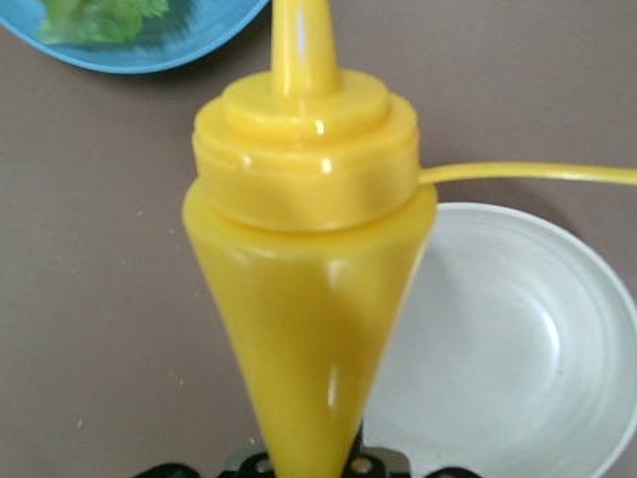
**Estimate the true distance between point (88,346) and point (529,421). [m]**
In the real scene, point (88,346) and point (529,421) are separated by 0.27 m, point to point.

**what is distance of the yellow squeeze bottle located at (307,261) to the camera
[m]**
Along the camera's viewing axis, the yellow squeeze bottle located at (307,261) is 0.09 m out.

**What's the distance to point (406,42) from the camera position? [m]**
From the viewpoint of this photo, point (406,42) is 0.25 m away.

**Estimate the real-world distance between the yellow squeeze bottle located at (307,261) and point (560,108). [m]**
Going straight from the yellow squeeze bottle located at (307,261) to point (560,108) covers 0.21 m.

